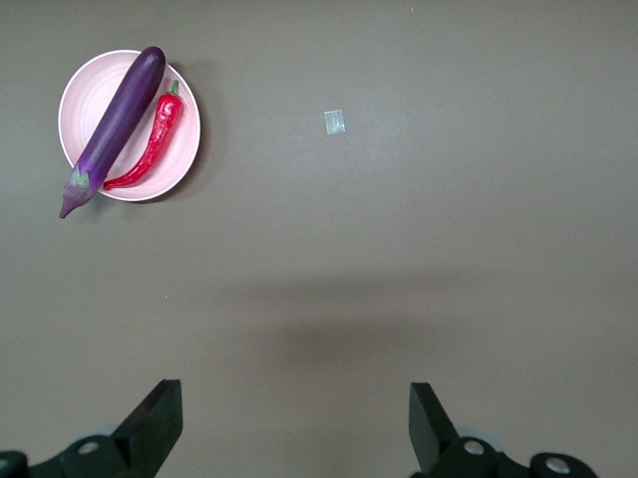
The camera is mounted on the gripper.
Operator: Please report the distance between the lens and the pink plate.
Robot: 52.8 cm or so.
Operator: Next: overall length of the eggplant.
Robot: close to 24.4 cm
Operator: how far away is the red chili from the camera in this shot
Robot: 50.7 cm, roughly.
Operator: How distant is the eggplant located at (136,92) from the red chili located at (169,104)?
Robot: Estimated: 4.3 cm.
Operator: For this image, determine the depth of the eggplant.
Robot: The camera is 47.8 cm from the eggplant.
